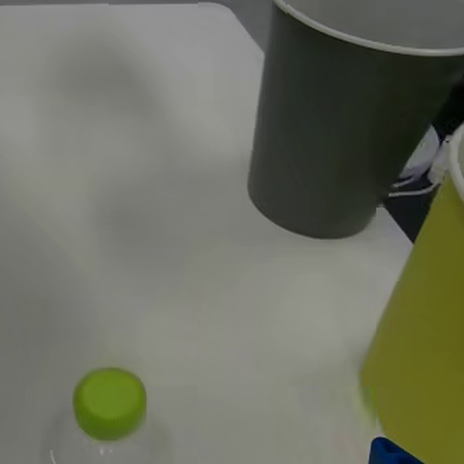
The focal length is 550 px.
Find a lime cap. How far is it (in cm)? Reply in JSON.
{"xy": [102, 403], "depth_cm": 22.7}
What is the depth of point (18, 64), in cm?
81.9
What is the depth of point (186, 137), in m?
0.736
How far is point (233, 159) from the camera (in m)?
0.712
